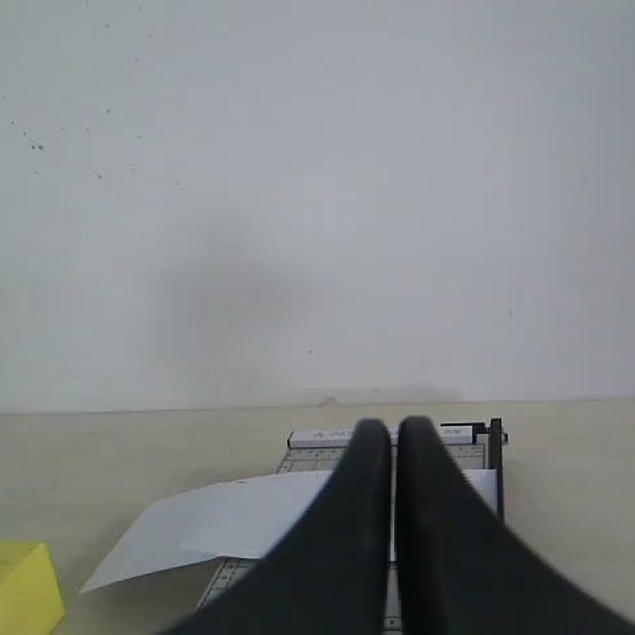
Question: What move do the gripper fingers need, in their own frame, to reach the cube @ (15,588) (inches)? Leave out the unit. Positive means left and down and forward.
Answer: 9.4, 9.9, 8.9

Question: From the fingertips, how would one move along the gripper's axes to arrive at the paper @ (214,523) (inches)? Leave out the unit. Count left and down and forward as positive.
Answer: 5.0, 10.0, 11.4

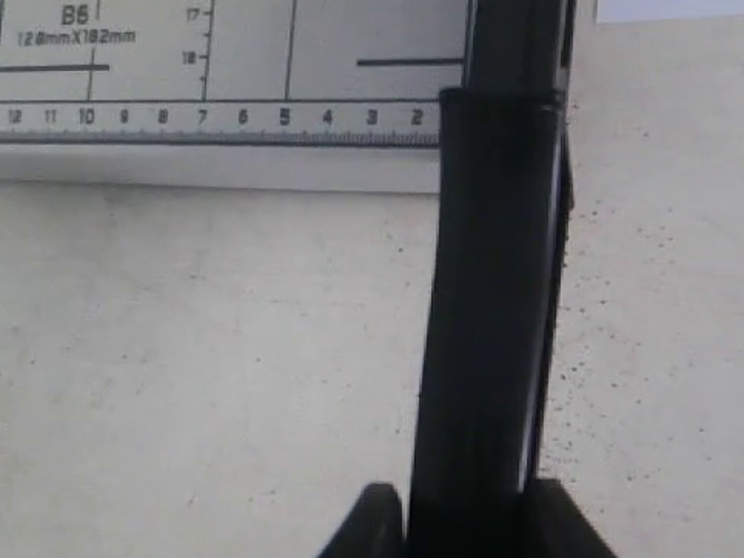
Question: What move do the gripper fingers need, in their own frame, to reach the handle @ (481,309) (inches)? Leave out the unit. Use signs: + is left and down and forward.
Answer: -0.1, -1.5, 0.0

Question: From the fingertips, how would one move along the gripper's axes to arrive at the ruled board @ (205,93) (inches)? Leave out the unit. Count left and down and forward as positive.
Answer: 2.2, -2.5, 3.0

